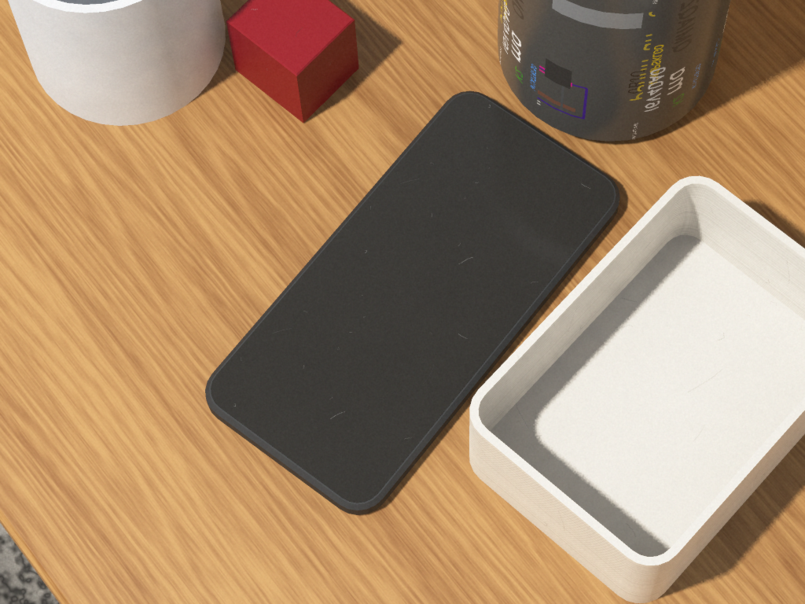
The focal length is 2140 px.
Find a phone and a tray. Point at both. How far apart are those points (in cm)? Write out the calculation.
Phone: at (412, 301), depth ~ 71.6 cm
Tray: at (653, 391), depth ~ 70.6 cm
Gap in the image plane ~ 8.5 cm
Depth gap = 71.6 - 70.6 = 1.0 cm
Distance = sqrt(gap in the image plane**2 + depth gap**2) = sqrt(8.5**2 + 1.0**2) = 8.6 cm
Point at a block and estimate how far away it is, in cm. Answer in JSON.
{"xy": [294, 50], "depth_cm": 72.5}
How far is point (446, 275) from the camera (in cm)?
71.9
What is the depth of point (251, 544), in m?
0.692
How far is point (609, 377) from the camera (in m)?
0.709
